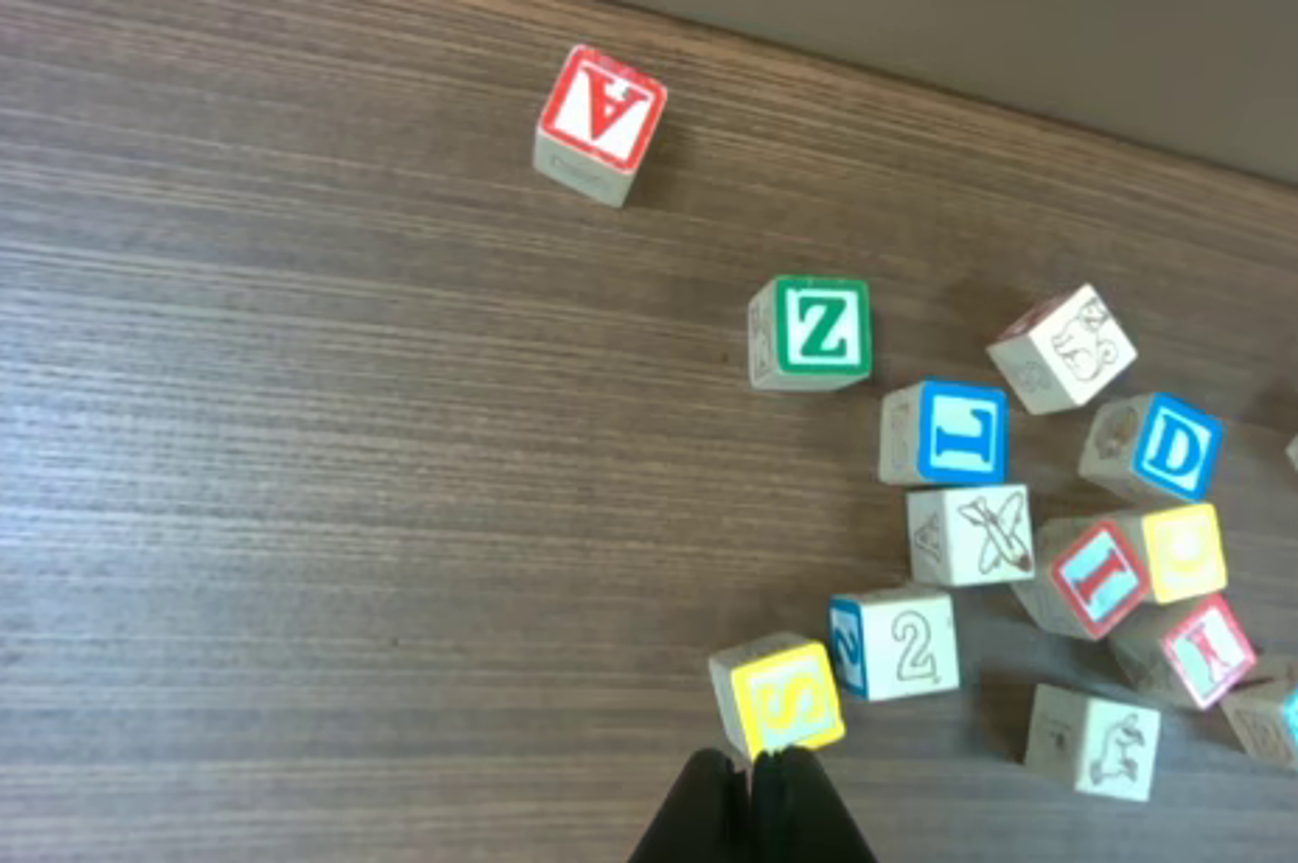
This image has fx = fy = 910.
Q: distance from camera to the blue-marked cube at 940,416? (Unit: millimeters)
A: approximately 283 millimeters
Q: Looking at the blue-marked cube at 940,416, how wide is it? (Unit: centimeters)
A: approximately 4.0 centimeters
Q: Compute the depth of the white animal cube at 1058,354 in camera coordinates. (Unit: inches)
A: approximately 11.6 inches
